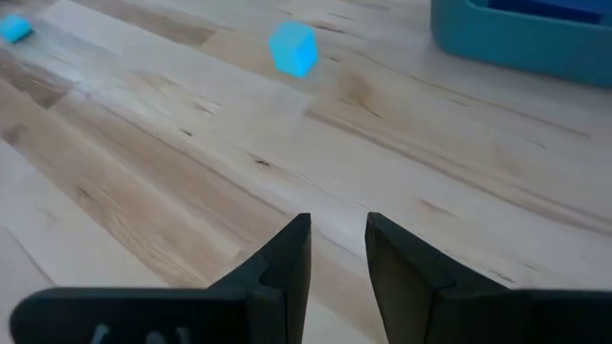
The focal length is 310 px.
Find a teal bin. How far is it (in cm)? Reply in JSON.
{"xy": [551, 44], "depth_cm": 19.6}
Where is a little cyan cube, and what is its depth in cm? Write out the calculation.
Location: (292, 42)
Endpoints: (293, 22), (293, 75)
Span in pixels = 75 − 22 = 53 px
Physical span ≈ 4.2 cm
Distance = focal length × physical span / span in pixels = 310 × 4.2 / 53 = 24.6 cm
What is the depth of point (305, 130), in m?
0.24
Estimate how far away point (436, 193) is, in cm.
19.8
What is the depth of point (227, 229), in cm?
20.7
